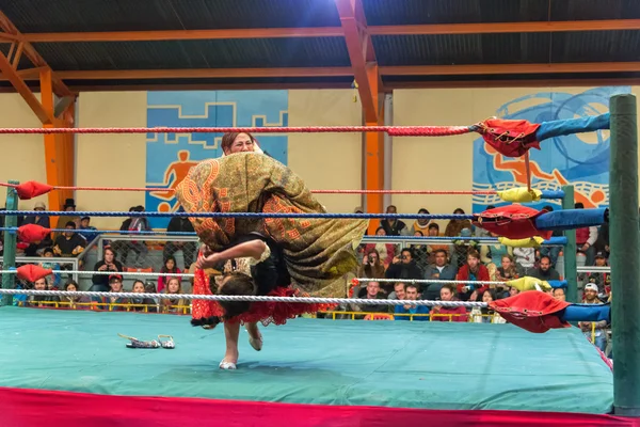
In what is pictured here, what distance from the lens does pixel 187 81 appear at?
973cm

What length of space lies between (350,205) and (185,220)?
80.4 inches

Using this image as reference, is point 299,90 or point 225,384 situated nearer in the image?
point 225,384

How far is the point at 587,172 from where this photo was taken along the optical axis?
27.7ft

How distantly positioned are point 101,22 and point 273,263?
7.04 m

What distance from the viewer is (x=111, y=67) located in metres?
9.52

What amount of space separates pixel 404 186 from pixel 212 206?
22.1 feet

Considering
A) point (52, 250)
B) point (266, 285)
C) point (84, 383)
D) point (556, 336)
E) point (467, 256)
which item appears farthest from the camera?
point (52, 250)

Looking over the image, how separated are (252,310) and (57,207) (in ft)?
24.6

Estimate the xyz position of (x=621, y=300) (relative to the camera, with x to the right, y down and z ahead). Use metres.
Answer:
(0.70, 0.20, 1.69)

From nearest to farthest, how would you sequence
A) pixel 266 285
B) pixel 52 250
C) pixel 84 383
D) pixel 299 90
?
pixel 84 383
pixel 266 285
pixel 52 250
pixel 299 90

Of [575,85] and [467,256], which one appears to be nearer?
[467,256]

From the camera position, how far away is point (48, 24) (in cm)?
877

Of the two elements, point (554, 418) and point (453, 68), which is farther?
point (453, 68)

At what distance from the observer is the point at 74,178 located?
31.8 ft

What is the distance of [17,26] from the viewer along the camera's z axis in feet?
28.9

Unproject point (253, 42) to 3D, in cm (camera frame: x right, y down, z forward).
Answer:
(-80, -207, 878)

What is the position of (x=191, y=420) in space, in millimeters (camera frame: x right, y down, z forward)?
(-337, 540, 1906)

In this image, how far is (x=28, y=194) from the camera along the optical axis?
3.17m

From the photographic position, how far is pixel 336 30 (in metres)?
8.29

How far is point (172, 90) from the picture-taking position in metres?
9.64

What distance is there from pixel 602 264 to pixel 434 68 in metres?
3.46

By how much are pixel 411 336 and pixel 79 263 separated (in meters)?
4.58
